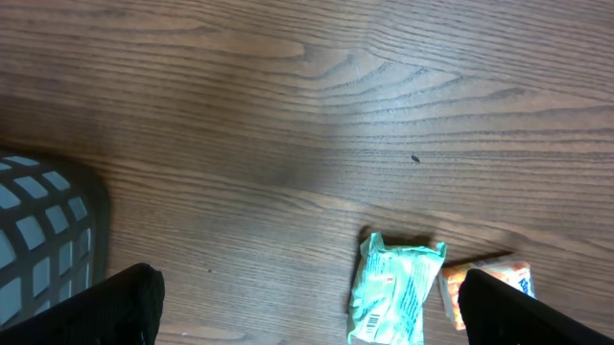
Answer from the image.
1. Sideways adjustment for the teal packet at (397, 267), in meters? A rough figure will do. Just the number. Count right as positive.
0.08
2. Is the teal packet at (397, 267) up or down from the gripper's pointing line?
down
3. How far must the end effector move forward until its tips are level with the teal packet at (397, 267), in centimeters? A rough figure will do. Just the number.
13
